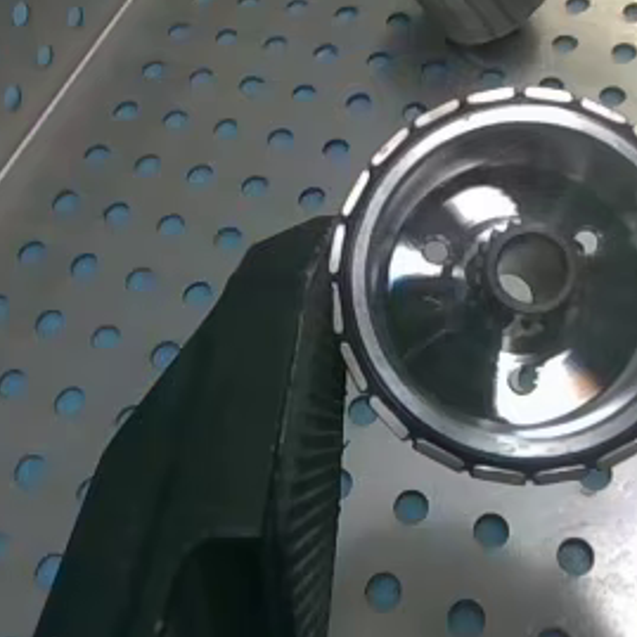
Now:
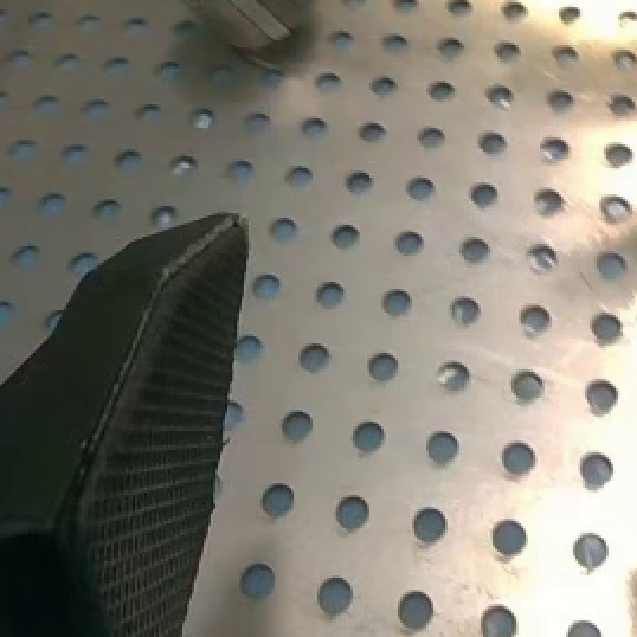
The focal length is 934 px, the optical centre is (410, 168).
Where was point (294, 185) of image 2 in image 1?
hidden
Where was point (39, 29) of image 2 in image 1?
[248, 10]
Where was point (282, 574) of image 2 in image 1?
[494, 613]
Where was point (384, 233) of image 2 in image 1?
hidden
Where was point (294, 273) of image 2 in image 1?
hidden
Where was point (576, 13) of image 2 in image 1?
out of view
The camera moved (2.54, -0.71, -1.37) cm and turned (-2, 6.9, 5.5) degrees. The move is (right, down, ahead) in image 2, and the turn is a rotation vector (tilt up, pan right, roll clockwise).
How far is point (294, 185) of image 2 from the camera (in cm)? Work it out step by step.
Match in image 1: hidden, so can't triangulate
Estimated depth ≈ 22.1 cm
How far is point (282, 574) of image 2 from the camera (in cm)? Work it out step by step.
Match in image 1: (494, 613)
Lens distortion: small
With the camera's turn undone = (494, 613) rotated by (2, -6.9, -5.5) degrees = (421, 567)
Disparity in x = 421 - 282 = 139 px
Pixels from centre = 421 - 410 = 11 px
Depth = (focal length * move right - pixels from centre * move ahead) / disparity = (934 * 2.54 - 11 * (-1.37)) / 139 = (2372.36 - (-15.07)) / 139 = 2387.43 / 139 = 17.2 cm
